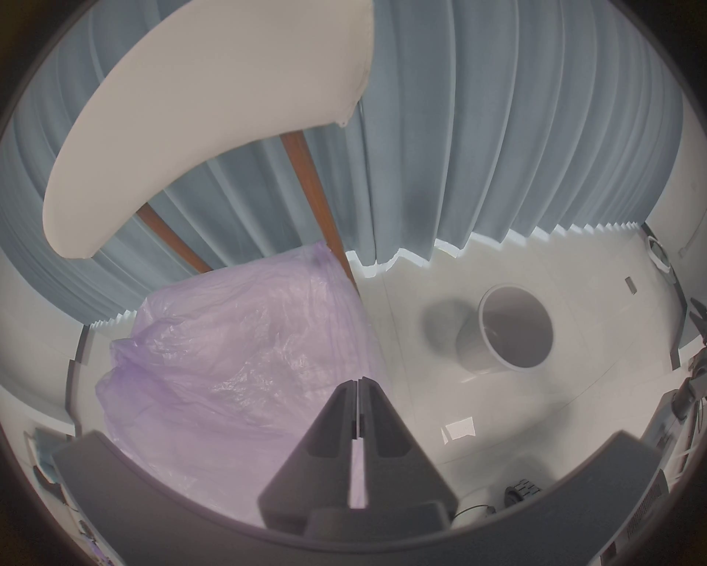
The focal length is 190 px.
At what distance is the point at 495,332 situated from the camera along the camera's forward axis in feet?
1.819

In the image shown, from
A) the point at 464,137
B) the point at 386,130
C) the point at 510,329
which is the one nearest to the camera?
the point at 386,130

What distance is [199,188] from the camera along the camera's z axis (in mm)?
393

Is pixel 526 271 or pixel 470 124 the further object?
pixel 526 271

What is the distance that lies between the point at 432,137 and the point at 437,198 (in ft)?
0.570

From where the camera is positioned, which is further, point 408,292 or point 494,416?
point 408,292

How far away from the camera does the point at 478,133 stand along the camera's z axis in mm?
385

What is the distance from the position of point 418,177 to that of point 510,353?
0.605m

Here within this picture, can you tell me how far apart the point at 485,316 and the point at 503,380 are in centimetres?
22.9

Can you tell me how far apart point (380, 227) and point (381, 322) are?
1.075 feet

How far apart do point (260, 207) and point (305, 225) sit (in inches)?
5.72

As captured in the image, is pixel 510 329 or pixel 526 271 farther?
pixel 526 271

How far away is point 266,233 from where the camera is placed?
22.08 inches

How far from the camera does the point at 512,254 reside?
28.56 inches

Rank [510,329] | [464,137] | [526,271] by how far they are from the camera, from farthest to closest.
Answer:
1. [526,271]
2. [510,329]
3. [464,137]

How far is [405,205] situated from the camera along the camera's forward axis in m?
0.611

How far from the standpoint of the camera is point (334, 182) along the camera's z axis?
0.511 meters

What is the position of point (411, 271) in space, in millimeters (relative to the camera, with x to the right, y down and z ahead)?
(237, -50, 763)

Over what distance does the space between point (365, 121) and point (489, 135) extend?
0.361 m

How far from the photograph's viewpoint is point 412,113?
0.367m

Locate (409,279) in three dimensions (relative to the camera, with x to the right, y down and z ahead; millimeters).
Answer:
(225, -17, 744)

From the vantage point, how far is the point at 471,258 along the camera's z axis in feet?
2.466

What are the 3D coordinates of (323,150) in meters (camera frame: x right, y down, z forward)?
(-0.078, -0.341, 0.425)
